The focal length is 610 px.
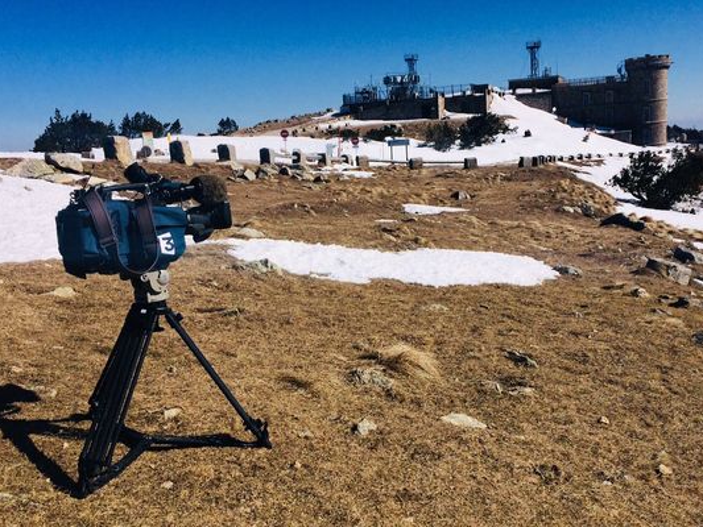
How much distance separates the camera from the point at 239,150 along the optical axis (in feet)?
149

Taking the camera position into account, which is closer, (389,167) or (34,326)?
(34,326)

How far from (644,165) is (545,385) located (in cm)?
2918

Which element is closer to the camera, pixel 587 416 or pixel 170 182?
pixel 170 182

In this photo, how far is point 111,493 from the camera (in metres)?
4.18

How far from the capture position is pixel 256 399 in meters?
5.92

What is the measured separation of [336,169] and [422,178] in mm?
5314

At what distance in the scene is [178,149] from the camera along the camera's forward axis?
29.8 m

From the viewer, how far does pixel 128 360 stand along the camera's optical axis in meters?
4.04

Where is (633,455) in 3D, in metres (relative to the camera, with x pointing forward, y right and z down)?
(5.58, 2.63, 1.79)

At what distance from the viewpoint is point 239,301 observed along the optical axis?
31.2 ft

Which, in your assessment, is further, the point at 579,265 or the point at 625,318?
the point at 579,265

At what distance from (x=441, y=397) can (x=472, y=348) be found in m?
1.81

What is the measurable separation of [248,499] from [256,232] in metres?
10.3

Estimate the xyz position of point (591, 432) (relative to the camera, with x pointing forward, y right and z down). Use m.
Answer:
(5.95, 2.38, 1.68)

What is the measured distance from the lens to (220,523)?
3.99 meters

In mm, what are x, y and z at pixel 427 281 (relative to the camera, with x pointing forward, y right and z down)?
(12043, 1527, 354)

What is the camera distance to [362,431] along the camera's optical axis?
550cm

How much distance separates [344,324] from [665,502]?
497 centimetres

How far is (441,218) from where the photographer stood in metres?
19.6

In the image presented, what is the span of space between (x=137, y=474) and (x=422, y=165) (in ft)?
120

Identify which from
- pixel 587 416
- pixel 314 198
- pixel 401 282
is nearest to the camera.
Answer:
pixel 587 416

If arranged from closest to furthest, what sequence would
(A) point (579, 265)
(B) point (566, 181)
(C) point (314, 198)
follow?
(A) point (579, 265) < (C) point (314, 198) < (B) point (566, 181)
